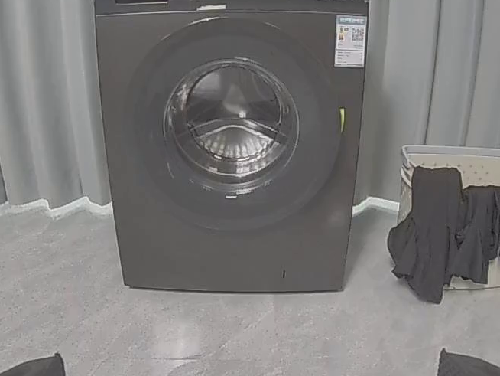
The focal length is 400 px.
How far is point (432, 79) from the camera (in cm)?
139.3
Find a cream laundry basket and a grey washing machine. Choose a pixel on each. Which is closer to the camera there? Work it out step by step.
Cream laundry basket: pixel (485, 168), depth ≈ 113.7 cm
Grey washing machine: pixel (230, 61), depth ≈ 83.8 cm
Depths: 83.8 < 113.7
Answer: grey washing machine
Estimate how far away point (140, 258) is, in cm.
100.2
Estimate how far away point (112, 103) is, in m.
0.873
